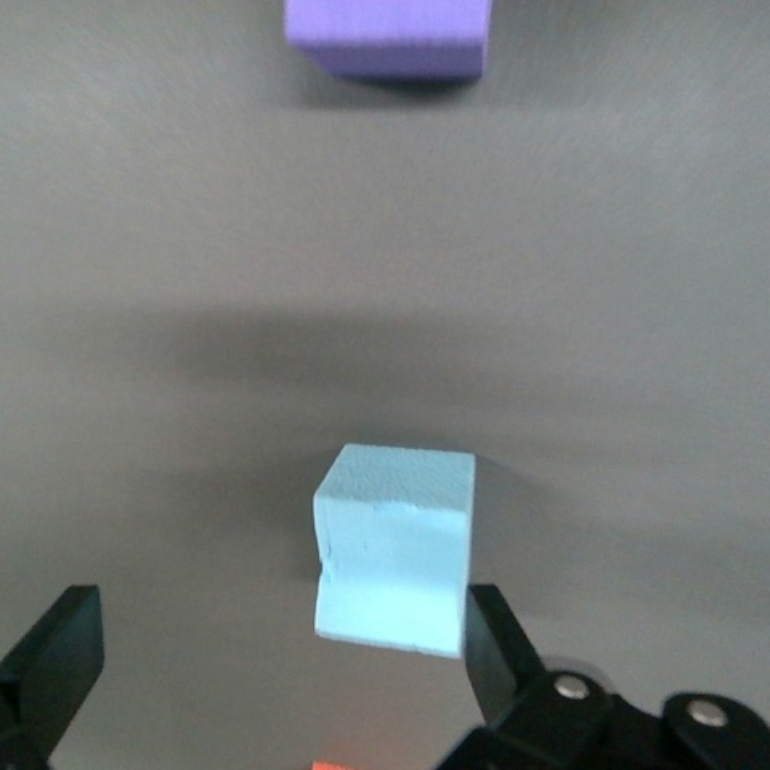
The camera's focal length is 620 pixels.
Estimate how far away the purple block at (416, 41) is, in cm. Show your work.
Actual size ≈ 6.2 cm
Endpoints: (287, 41), (488, 41)
Size in pixels = 488 − 287 = 201 px
Depth = focal length × actual size ÷ size in pixels = 620 × 6.2 ÷ 201 = 19.1 cm
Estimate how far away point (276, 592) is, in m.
0.326
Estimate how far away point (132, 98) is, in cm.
27.4
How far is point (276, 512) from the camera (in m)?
0.313
